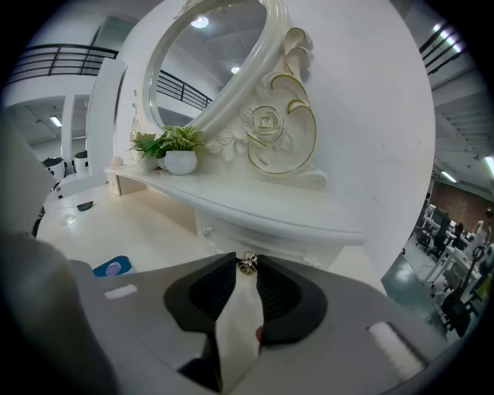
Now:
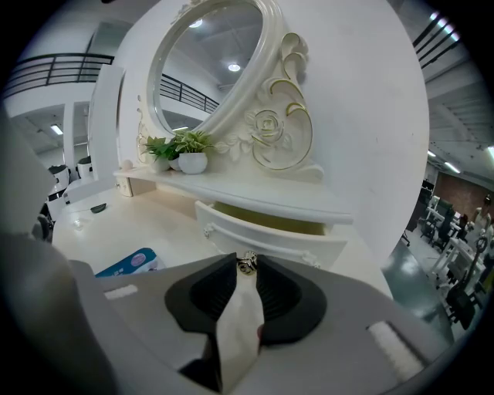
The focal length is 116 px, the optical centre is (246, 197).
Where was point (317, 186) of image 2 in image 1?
[319, 194]
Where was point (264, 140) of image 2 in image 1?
[261, 140]
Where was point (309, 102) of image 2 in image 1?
[313, 100]
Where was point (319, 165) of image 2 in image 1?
[321, 170]
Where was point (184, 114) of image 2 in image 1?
[184, 114]
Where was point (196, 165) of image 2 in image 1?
[184, 165]
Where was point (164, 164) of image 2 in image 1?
[151, 163]
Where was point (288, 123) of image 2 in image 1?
[289, 122]
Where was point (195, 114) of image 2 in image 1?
[195, 114]
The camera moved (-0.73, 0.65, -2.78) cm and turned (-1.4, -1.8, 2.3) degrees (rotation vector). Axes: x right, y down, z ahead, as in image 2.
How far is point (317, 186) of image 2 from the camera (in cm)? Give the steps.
Match in image 1: (319, 194)
Lens distortion: too large to triangulate
Depth ≈ 20.8 cm
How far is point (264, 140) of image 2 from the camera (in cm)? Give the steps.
Match in image 1: (261, 140)
Lens distortion: small
Without the rotation = (261, 140) rotated by (1.4, 1.8, -2.3) degrees = (263, 136)
Shift in y = 136 - 140 = -4 px, too small to triangulate
Depth ≈ 20.2 cm
